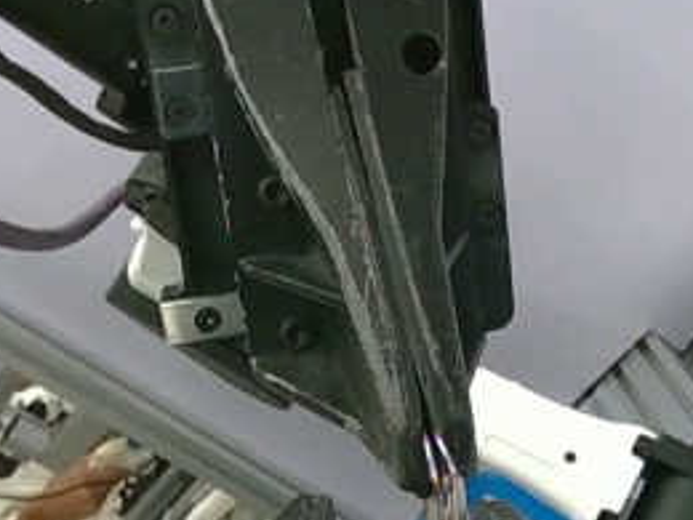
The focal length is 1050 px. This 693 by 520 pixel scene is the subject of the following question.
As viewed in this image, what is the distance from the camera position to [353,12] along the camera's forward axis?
0.651ft

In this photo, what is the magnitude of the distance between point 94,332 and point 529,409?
13.54 inches

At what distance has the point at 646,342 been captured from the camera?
0.847 m

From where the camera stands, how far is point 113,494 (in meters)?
1.478

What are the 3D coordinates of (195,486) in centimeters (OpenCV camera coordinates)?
(-19.4, 29.4, 135.1)

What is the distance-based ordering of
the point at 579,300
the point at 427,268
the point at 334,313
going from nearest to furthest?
1. the point at 427,268
2. the point at 334,313
3. the point at 579,300

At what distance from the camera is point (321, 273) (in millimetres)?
210

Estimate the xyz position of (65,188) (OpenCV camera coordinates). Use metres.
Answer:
(-0.188, -0.046, 0.731)

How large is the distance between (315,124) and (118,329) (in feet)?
1.983

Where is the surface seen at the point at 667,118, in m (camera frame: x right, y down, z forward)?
(0.241, -0.105, 0.787)

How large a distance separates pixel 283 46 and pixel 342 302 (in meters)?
0.048

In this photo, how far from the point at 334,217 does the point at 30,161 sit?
579 millimetres

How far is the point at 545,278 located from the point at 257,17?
0.655 m

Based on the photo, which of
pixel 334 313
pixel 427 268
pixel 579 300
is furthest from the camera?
pixel 579 300

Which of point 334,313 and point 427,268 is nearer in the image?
point 427,268

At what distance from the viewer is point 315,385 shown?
214 mm

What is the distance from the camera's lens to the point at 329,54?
0.202 metres

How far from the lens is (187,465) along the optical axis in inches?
31.48

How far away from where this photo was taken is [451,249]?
0.219 metres

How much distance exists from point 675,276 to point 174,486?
822 mm

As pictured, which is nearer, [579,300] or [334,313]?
[334,313]

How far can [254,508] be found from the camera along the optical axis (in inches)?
32.59
